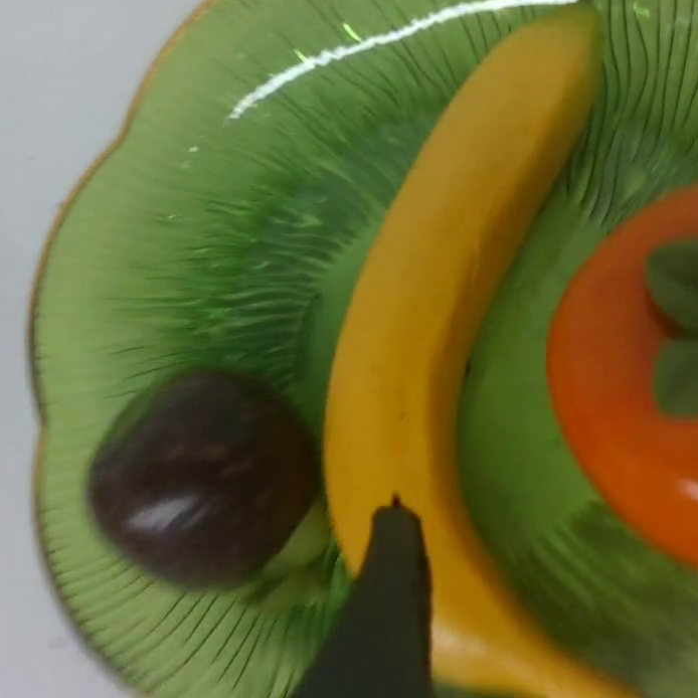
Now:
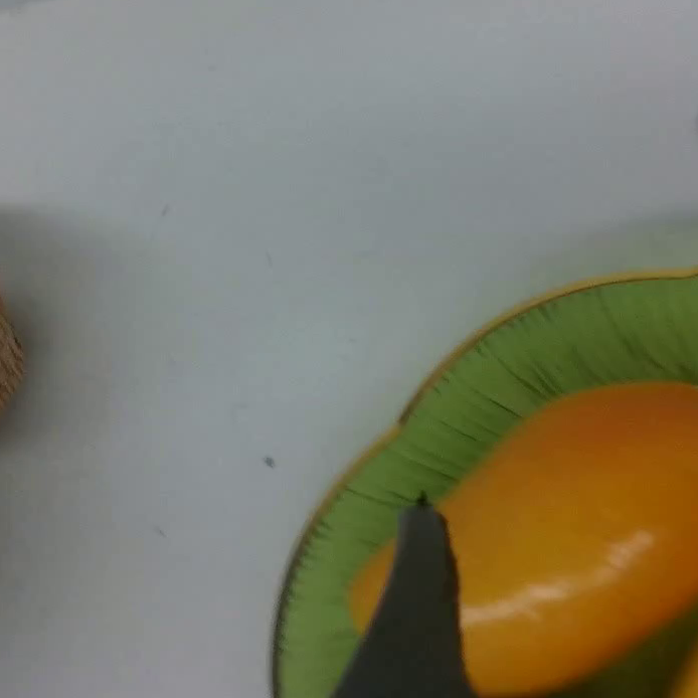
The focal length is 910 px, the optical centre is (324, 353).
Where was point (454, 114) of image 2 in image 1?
out of view
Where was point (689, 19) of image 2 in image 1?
out of view
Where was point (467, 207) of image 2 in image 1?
out of view
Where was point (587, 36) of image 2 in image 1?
out of view
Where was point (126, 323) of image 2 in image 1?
out of view
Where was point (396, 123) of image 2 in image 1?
out of view
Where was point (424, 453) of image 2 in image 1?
[153, 164]
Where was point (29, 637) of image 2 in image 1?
out of view
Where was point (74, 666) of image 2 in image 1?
out of view
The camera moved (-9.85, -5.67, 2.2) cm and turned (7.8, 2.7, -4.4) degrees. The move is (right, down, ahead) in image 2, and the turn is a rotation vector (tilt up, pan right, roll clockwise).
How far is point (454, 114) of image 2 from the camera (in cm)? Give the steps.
Same point in image 1: out of view, so can't triangulate
Depth by eye ≈ 35.0 cm
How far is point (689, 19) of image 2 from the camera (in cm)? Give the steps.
Same point in image 1: out of view, so can't triangulate
Depth by eye ≈ 32.4 cm
